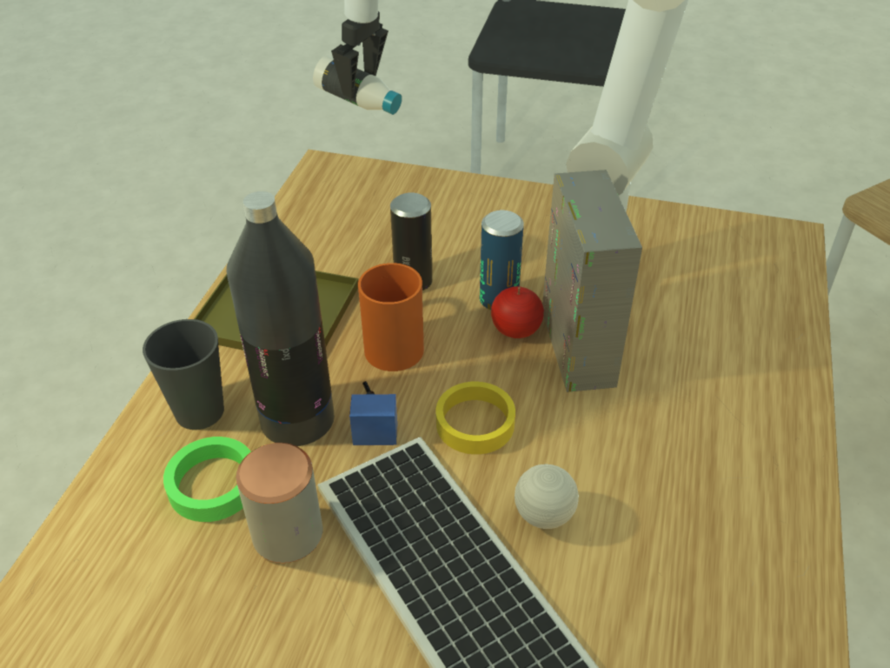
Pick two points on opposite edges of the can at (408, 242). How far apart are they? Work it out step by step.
True span ≈ 5.1 cm
Endpoints: (392, 243), (431, 241)
Span in the image = √((431 - 392)² + (243 - 241)²) = 39 px
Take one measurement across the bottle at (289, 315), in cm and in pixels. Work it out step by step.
True span ≈ 8.4 cm
Endpoints: (239, 327), (320, 309)
Span in the image = √((320 - 239)² + (327 - 309)²) = 83 px
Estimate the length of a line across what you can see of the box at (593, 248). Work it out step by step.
True span ≈ 26.3 cm
Endpoints: (581, 389), (601, 169)
Span in the image = √((601 - 581)² + (389 - 169)²) = 221 px
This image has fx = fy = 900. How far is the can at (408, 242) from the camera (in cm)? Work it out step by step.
Depth = focal length × true span / span in the image = 900 × 5.1 / 39 = 117.7 cm
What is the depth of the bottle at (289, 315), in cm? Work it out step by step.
Depth = focal length × true span / span in the image = 900 × 8.4 / 83 = 91.1 cm
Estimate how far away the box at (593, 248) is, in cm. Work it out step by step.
Depth = focal length × true span / span in the image = 900 × 26.3 / 221 = 107.1 cm
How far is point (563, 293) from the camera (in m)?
1.065
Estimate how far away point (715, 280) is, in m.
1.251
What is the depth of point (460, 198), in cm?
139.8
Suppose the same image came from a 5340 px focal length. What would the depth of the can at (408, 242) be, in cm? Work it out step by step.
Depth = focal length × true span / span in the image = 5340 × 5.1 / 39 = 698.3 cm
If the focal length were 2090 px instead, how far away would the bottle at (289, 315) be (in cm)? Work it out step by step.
Depth = focal length × true span / span in the image = 2090 × 8.4 / 83 = 211.5 cm
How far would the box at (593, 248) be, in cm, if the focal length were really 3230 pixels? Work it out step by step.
Depth = focal length × true span / span in the image = 3230 × 26.3 / 221 = 384.4 cm
